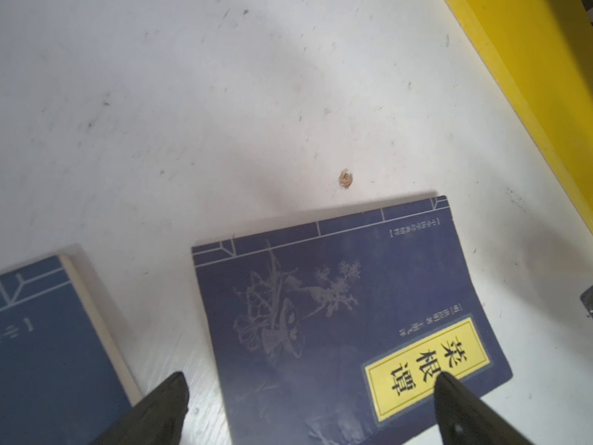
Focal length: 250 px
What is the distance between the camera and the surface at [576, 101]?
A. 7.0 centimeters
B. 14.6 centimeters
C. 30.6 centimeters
C
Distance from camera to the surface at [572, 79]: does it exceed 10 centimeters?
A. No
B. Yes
B
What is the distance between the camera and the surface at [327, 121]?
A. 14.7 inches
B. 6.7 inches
B
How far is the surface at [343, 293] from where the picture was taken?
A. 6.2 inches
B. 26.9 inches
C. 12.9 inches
A
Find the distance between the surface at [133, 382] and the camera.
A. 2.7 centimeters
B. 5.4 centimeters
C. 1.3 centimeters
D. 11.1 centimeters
D
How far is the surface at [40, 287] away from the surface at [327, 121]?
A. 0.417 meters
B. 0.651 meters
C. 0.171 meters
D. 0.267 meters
C
